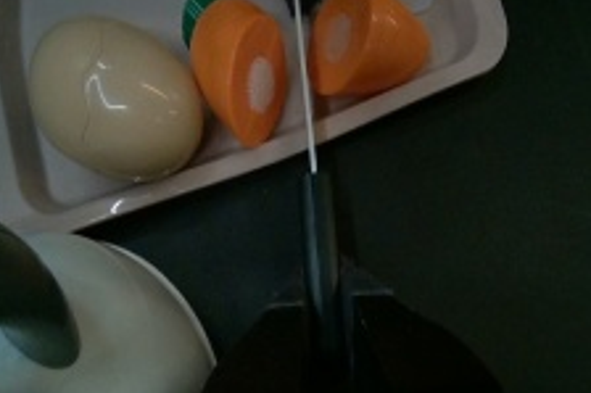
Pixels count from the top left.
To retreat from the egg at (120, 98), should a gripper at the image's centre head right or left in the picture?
Right.
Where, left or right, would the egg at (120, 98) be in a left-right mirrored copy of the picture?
Right.
